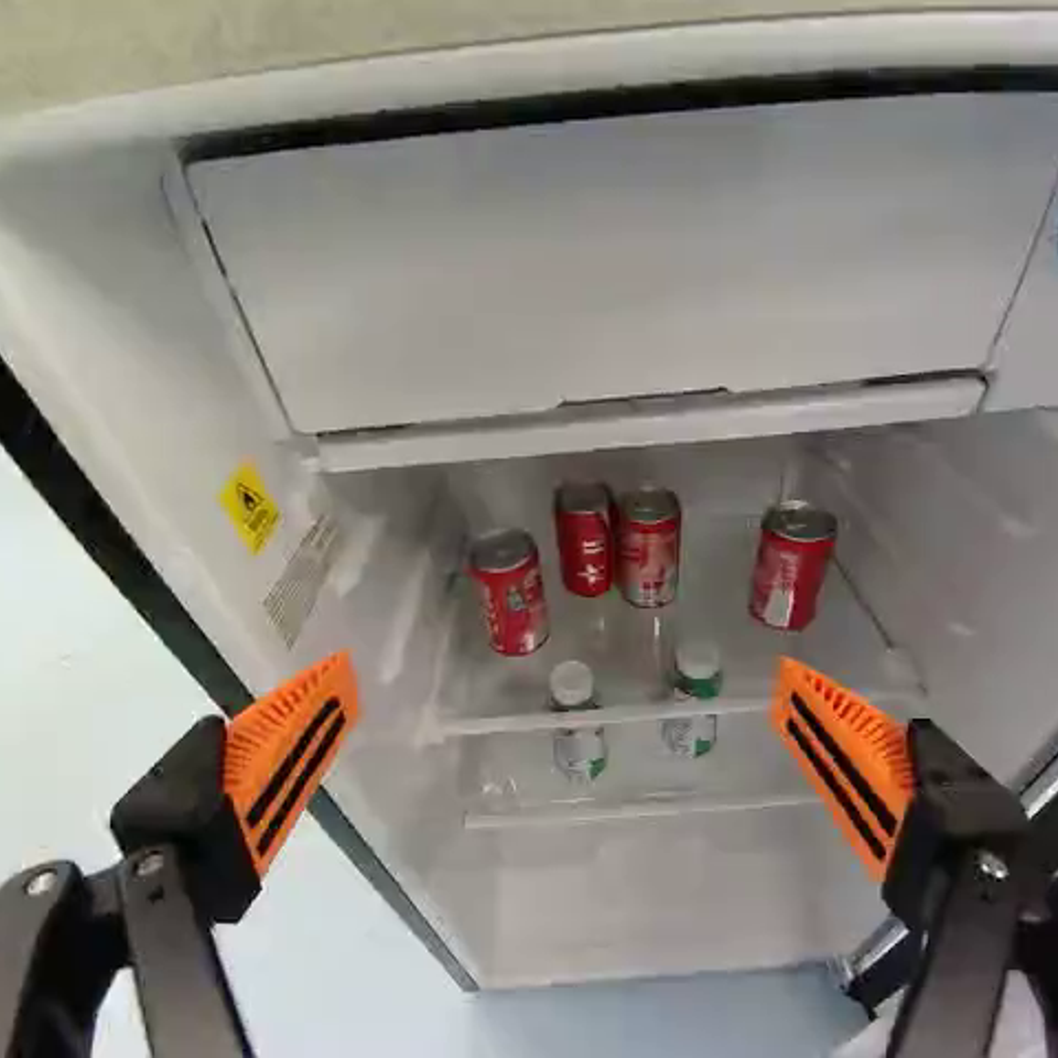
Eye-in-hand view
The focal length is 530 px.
> Rotate the picture so its right edge becomes the top. Is the Coca-Cola can located at (503, 563) now above or below the red can located at (794, 552)?
[A] above
[B] below
B
> If someone named the wrong side of the Coca-Cola can located at (503, 563) for the red can located at (794, 552) from the camera's view, which side would the error say: right or left?
[A] right
[B] left
B
